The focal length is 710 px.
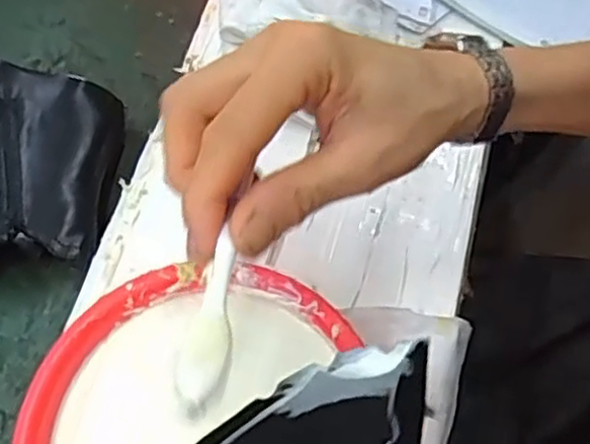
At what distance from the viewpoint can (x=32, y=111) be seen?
52.0cm

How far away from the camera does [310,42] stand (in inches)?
10.22

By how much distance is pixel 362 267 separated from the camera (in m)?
0.48

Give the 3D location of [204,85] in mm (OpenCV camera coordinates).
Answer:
(-35, -53, 269)

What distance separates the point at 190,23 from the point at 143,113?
0.315 feet

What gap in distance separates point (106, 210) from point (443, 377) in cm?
26.6

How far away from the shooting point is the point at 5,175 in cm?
50.8

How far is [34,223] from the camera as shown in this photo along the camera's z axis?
1.631 feet

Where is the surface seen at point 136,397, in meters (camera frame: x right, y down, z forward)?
(-0.088, 0.095, 0.399)

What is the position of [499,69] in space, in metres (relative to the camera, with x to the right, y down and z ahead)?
(0.088, -0.066, 0.301)

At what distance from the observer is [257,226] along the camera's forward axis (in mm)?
260

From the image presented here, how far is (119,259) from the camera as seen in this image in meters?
0.49

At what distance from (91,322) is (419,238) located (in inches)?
8.66

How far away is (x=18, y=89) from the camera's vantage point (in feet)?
1.73

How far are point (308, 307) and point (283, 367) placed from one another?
42 millimetres

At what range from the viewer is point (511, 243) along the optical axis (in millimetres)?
842
